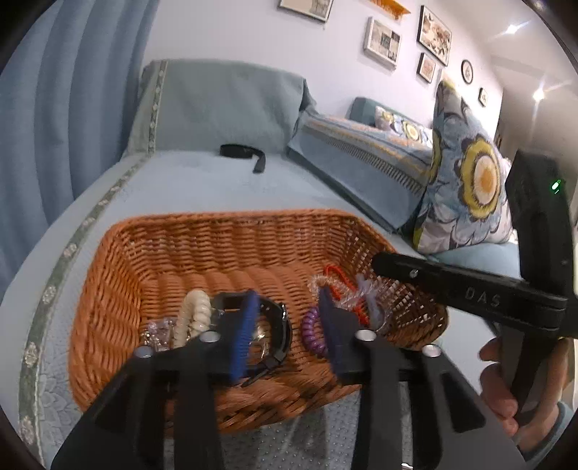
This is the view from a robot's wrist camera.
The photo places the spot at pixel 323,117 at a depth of 0.892m.
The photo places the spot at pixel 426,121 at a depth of 1.431m.
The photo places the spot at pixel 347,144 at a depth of 0.678m.
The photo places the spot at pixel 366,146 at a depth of 0.602m.
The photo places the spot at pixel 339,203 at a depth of 0.562m.
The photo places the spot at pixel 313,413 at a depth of 0.130m.
